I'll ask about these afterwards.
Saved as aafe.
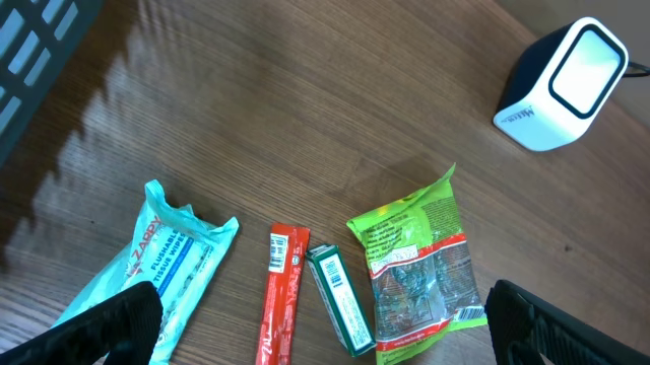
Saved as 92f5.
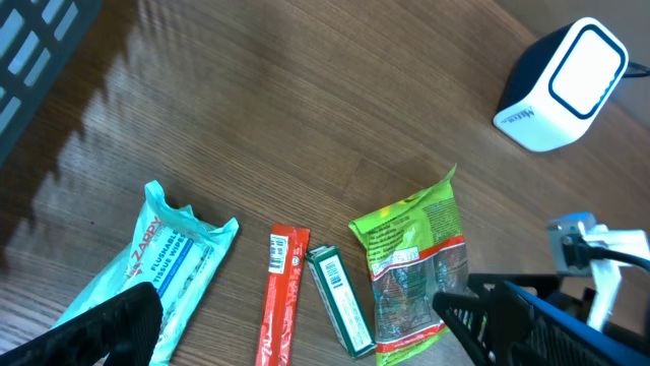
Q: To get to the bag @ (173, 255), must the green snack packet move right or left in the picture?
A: left
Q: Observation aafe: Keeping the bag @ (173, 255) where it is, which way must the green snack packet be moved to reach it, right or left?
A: left
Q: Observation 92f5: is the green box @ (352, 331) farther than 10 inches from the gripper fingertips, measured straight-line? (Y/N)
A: N
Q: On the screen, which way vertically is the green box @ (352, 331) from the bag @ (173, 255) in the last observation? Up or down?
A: down
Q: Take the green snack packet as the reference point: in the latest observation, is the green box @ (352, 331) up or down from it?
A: down
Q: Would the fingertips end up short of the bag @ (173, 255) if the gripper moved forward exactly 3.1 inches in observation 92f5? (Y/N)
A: Y
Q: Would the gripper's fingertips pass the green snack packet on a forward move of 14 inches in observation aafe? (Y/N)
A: Y
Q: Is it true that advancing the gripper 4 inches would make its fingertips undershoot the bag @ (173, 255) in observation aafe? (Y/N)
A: Y
